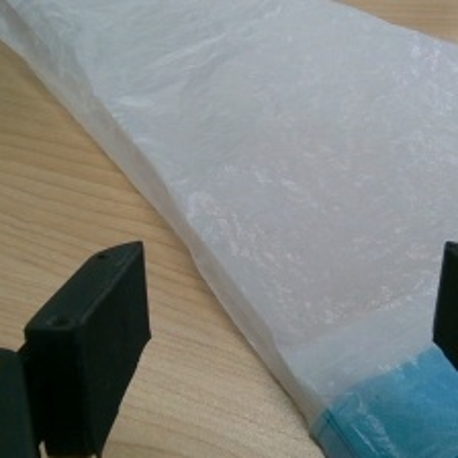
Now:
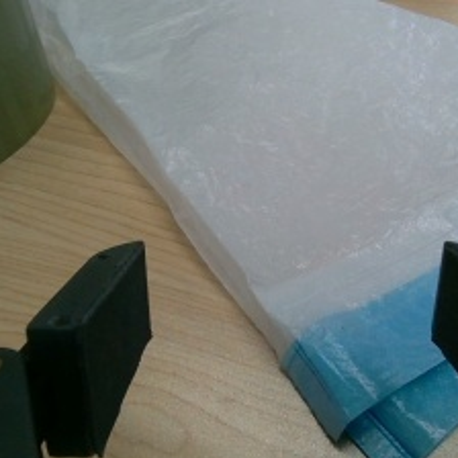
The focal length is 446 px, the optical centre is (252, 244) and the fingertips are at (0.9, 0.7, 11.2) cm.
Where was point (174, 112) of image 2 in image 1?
[194, 149]
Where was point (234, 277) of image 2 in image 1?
[259, 335]
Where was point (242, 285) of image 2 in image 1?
[268, 345]
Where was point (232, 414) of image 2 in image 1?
out of view
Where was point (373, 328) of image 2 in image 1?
[408, 395]
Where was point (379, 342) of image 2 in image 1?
[416, 412]
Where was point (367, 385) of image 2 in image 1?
out of view
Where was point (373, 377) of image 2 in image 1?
[411, 455]
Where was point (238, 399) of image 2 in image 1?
out of view
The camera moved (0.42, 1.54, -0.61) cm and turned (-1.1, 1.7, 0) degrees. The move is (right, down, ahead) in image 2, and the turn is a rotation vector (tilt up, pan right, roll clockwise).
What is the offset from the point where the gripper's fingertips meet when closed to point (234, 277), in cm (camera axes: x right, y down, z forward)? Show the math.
Match in image 1: (259, 335)
Lens distortion: small
With the camera's turn undone = (259, 335) rotated by (1.1, -1.7, 0) degrees = (246, 326)
Disparity in y = 326 - 277 = 49 px
Pixels from centre = 326 - 244 = 82 px
Depth = (focal length · move down - pixels from centre · move ahead) / disparity = (446 · 1.54 - 82 · (-0.61)) / 49 = (686.84 - (-50.02)) / 49 = 736.86 / 49 = 15.0 cm
Right of the camera = (x - centre x) · depth / focal length = (234 - 252) · 15.0 / 446 = -0.6 cm
Down from the camera = (y - centre y) · depth / focal length = (277 - 244) · 15.0 / 446 = 1.1 cm
From the fingertips = (right, down, depth) - fingertips = (-0.6, 1.1, 15.0) - (0.9, 0.7, 11.2) = (-1.5, 0.4, 3.8) cm
Would closing now pinch that exact spot? no
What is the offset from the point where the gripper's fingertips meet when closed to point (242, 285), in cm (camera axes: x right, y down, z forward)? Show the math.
Match in image 1: (268, 345)
Lens distortion: small
With the camera's turn undone = (268, 345) rotated by (1.1, -1.7, 0) degrees = (255, 336)
Disparity in y = 336 - 285 = 51 px
Pixels from centre = 336 - 244 = 92 px
Depth = (focal length · move down - pixels from centre · move ahead) / disparity = (446 · 1.54 - 92 · (-0.61)) / 51 = (686.84 - (-56.12)) / 51 = 742.96 / 51 = 14.6 cm
Right of the camera = (x - centre x) · depth / focal length = (242 - 252) · 14.6 / 446 = -0.3 cm
Down from the camera = (y - centre y) · depth / focal length = (285 - 244) · 14.6 / 446 = 1.3 cm
From the fingertips = (right, down, depth) - fingertips = (-0.3, 1.3, 14.6) - (0.9, 0.7, 11.2) = (-1.2, 0.6, 3.4) cm
Would closing now pinch that exact spot? no
